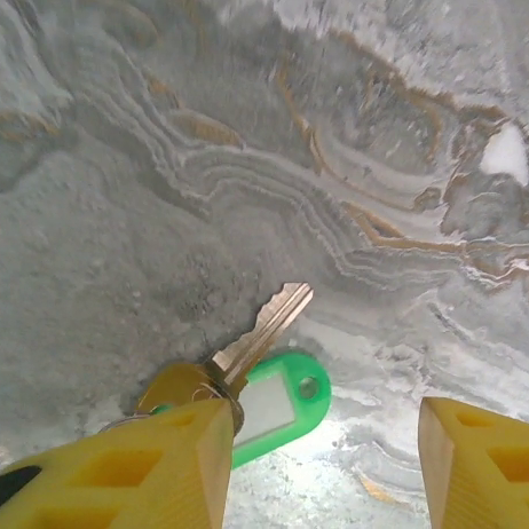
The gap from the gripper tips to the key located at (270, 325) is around 31 millimeters.
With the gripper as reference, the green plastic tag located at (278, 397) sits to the left.
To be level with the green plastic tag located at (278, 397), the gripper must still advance 20 millimeters.
